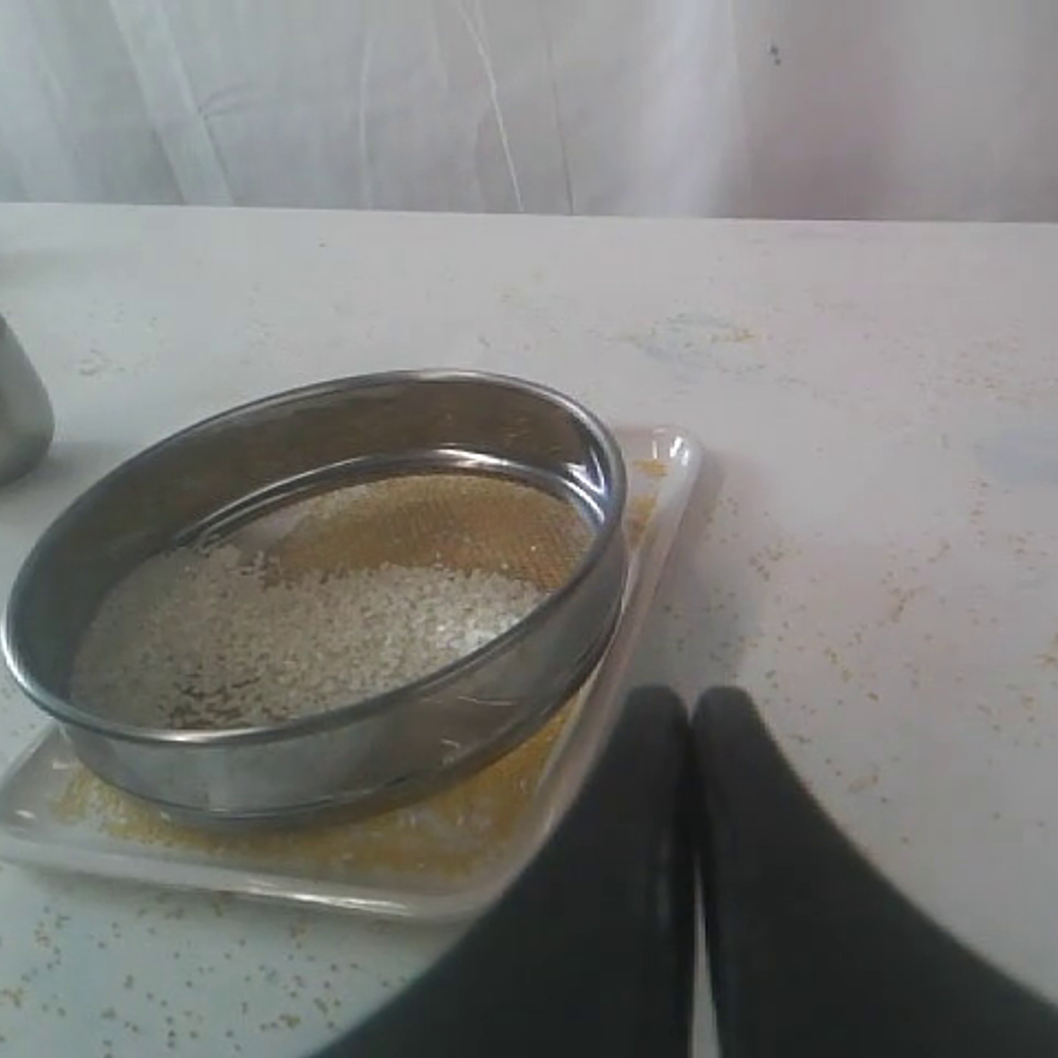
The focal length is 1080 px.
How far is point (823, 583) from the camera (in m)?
0.40
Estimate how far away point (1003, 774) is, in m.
0.32
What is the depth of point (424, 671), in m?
0.37
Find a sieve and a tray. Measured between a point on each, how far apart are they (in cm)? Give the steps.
Sieve: pixel (461, 472), depth ~ 46.4 cm
Tray: pixel (437, 858), depth ~ 31.4 cm
Difference across the image ~ 11.5 cm
Depth difference = 46.4 - 31.4 = 15.0 cm
Total distance = sqrt(difference across the image**2 + depth difference**2) = sqrt(11.5**2 + 15.0**2) = 18.9 cm
